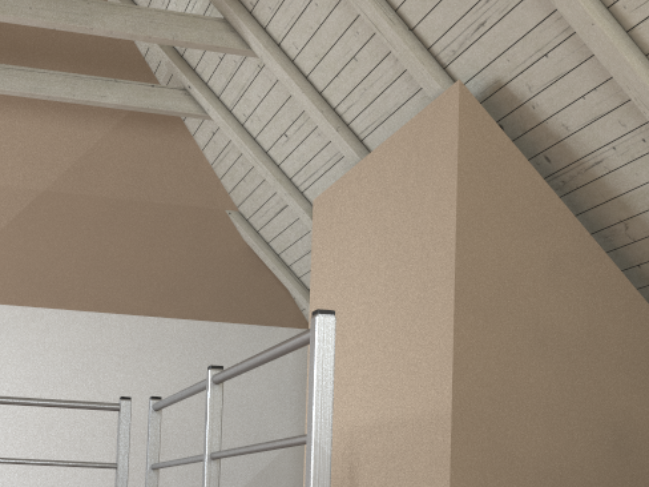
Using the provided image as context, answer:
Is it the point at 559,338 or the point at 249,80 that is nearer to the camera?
the point at 559,338

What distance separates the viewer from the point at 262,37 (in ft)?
11.6

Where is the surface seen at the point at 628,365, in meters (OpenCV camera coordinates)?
(0.73, 0.30, 2.86)

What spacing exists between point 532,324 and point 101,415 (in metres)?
2.34

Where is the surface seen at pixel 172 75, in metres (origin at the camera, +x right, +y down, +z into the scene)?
(-0.54, -0.59, 4.27)

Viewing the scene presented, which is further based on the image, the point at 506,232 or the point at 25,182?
the point at 25,182

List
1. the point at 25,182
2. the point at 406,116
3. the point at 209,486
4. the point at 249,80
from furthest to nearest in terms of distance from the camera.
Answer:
the point at 25,182 > the point at 249,80 > the point at 406,116 > the point at 209,486

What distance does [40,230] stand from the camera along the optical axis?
4514 millimetres

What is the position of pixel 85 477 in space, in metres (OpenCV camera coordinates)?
(-0.95, 0.92, 4.55)

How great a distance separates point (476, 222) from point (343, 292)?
2.63ft

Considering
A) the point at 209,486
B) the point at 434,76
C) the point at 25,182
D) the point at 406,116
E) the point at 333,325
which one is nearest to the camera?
the point at 333,325

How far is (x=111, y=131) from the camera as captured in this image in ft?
14.5

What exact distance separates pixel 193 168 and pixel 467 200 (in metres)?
1.94

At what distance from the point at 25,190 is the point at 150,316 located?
73 centimetres

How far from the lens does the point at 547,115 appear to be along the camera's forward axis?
2.83m

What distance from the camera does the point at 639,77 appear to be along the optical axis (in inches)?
96.8

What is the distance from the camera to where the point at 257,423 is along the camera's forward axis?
4.82 m

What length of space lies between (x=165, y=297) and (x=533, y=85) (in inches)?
91.7

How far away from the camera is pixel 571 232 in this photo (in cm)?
288

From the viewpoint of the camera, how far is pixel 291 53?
352 cm

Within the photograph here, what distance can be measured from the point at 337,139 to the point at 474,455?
4.05 ft

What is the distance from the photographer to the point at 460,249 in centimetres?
278

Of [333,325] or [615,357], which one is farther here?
[615,357]
